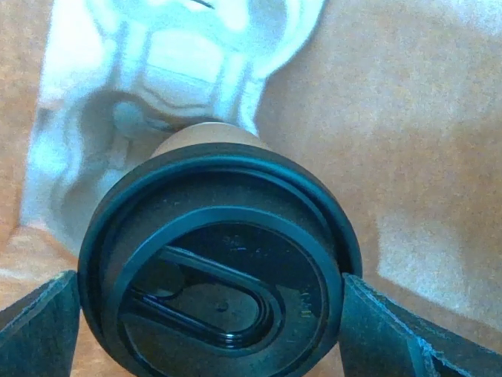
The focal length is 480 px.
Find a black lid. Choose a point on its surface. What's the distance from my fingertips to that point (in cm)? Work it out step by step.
Where the fingertips would meet: pixel (210, 289), depth ≈ 14.9 cm
Black lid: pixel (221, 246), depth ≈ 13.2 cm
Forward = object depth − fingertip depth = 13.2 − 14.9 = -1.7 cm
Right of the fingertips ≈ 0.3 cm
Down from the fingertips ≈ -1.4 cm
Straight-line distance = √(forward² + right² + down²) = √((-1.7)² + 0.3² + (-1.4)²) = 2.2 cm
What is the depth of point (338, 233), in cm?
14.2
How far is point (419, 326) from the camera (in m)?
0.10
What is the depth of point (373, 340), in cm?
11.6
